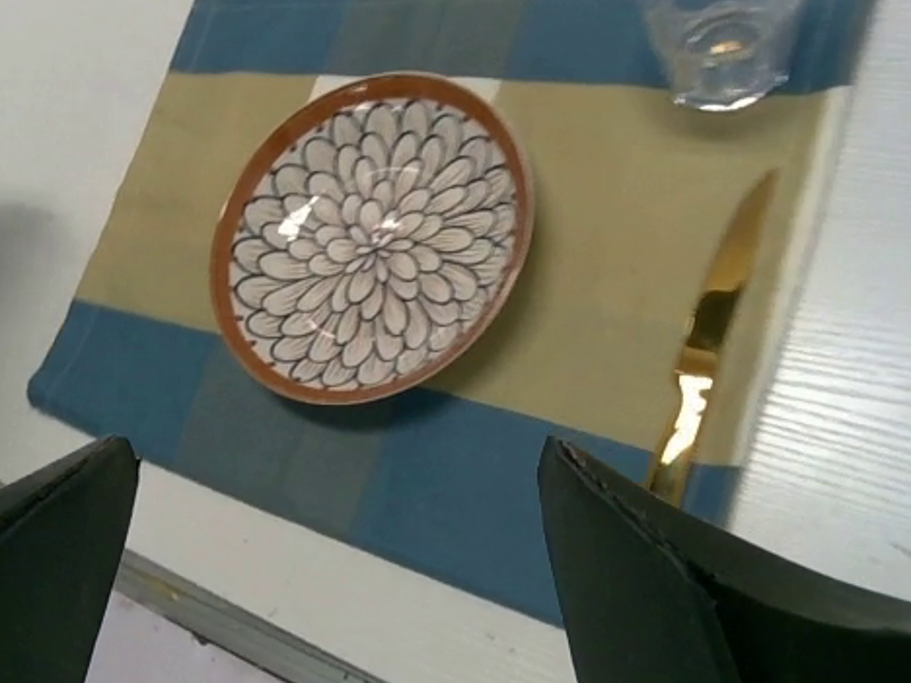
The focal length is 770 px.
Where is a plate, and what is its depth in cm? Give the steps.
Position in the image: (374, 230)
Edge pixels: (244, 366), (496, 114)
Apparent span = sqrt((496 - 244)^2 + (366 - 114)^2) = 356 px
Actual span: about 20.2 cm
Distance = focal length * actual span / apparent span = 770 * 20.2 / 356 = 43.7 cm
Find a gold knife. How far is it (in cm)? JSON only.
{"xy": [728, 271], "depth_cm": 37.3}
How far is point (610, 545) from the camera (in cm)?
10.8
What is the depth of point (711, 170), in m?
0.390
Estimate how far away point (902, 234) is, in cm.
34.4
